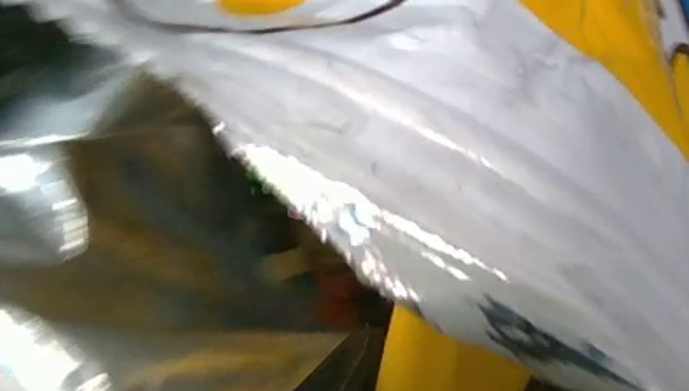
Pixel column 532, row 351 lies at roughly 0.09 meters from the camera.
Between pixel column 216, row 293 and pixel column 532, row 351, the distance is 0.13 meters.
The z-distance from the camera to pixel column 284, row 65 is 0.10 meters.
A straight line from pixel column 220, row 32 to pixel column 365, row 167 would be 0.03 meters long.
